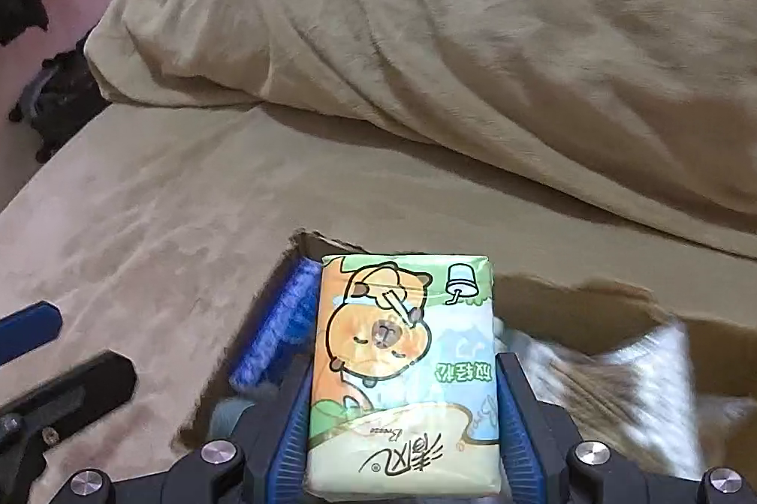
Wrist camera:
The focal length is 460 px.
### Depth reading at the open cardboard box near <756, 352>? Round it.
Approximately 17 centimeters.

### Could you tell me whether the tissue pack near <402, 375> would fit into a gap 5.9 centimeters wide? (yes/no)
Yes.

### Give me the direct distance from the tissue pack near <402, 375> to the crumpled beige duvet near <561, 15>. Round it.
Approximately 26 centimeters.

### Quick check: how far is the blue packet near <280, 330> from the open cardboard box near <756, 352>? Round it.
Approximately 23 centimeters.

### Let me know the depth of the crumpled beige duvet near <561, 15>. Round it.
Approximately 26 centimeters.

